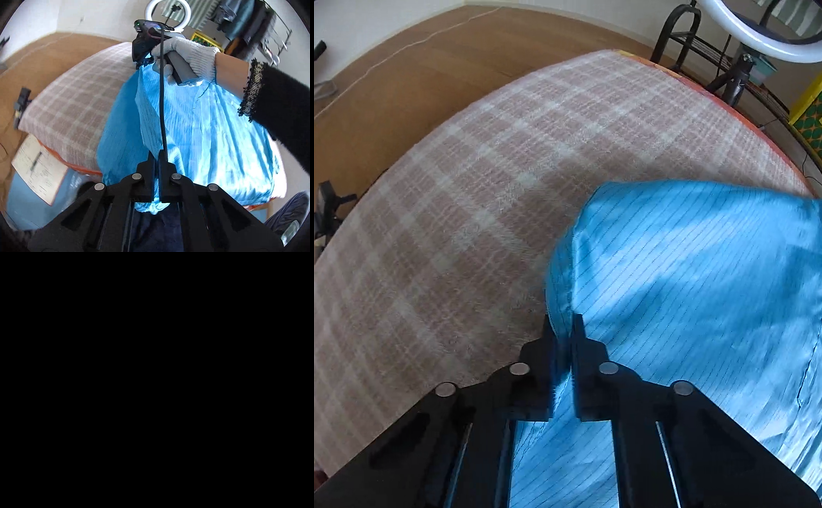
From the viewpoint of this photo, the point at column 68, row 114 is 200 mm away.
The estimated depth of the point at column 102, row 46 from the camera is 1138 mm.
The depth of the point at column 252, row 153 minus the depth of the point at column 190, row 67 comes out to 139 mm.
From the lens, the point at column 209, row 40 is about 868 mm away.
